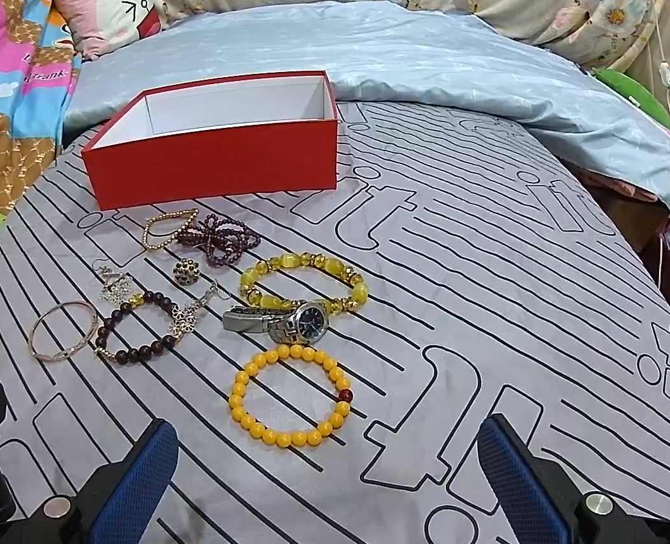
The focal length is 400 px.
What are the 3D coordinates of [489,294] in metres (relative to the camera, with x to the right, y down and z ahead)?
(0.107, 0.014, 0.262)

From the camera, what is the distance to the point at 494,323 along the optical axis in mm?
243

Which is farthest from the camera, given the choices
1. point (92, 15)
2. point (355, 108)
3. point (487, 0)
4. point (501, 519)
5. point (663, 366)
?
point (487, 0)

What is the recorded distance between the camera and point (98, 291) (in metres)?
0.260

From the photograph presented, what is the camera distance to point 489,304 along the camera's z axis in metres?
0.255

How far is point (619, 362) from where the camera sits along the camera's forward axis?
218 millimetres

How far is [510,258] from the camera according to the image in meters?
0.289

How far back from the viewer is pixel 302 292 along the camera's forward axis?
0.864 feet

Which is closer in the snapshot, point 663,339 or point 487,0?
point 663,339

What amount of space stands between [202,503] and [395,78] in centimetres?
55.8

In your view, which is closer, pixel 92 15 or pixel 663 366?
pixel 663 366

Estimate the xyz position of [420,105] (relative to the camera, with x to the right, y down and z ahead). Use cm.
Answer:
(12.2, -24.1, 53.1)

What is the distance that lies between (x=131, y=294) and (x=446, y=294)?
0.719 feet

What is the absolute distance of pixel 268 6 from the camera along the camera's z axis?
106.2 centimetres

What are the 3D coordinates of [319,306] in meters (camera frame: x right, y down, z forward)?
(-0.009, 0.020, 0.235)

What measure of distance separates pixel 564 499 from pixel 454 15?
138.2 centimetres

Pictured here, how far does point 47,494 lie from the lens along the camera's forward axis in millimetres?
148

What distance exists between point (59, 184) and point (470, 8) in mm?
1282

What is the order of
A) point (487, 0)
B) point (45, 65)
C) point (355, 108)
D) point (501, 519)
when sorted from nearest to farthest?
point (501, 519) → point (355, 108) → point (45, 65) → point (487, 0)

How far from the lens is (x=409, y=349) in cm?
22.9

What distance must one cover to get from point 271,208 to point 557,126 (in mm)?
486

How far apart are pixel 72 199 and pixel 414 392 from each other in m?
0.383

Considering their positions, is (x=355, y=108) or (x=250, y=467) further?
(x=355, y=108)
